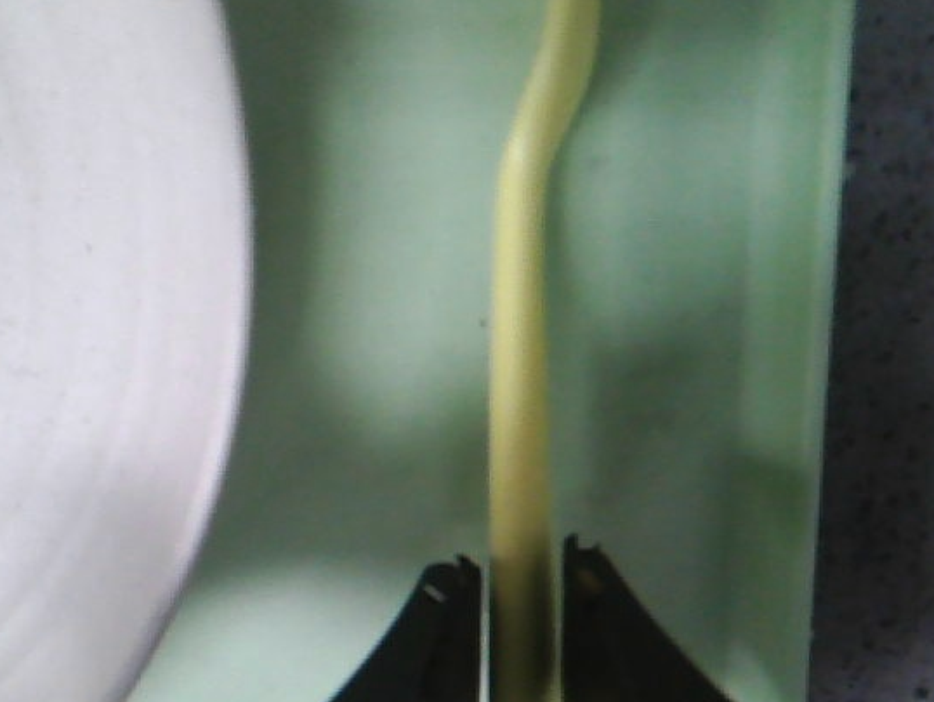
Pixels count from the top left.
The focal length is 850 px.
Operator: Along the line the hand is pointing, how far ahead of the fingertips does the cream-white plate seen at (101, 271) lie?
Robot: Around 1.1 inches forward.
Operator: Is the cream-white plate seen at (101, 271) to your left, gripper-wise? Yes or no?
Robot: yes
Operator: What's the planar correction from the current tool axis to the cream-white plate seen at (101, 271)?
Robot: The gripper should go 2.5 inches left and 1.7 inches up.
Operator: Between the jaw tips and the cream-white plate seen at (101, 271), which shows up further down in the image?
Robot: The jaw tips are further down in the image.
